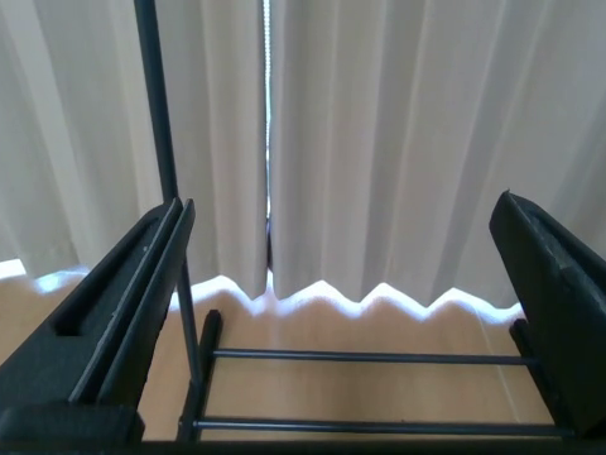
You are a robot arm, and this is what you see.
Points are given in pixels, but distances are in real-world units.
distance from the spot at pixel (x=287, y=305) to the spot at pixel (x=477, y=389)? approx 48.4 centimeters
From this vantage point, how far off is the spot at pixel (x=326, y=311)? 105.0 centimeters, roughly.
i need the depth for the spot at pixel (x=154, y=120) Roughly 54.7 centimeters from the viewpoint.
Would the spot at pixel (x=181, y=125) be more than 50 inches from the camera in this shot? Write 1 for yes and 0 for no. 0
